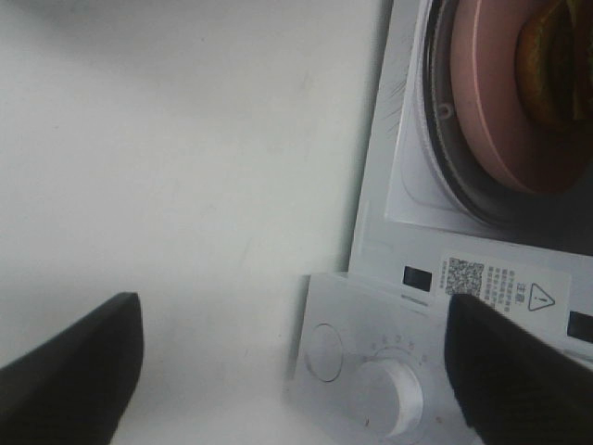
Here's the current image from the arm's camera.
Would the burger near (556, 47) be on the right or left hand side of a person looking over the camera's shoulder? right
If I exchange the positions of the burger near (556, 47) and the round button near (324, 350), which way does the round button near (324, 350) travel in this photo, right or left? right
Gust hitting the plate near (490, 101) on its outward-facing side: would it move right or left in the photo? left
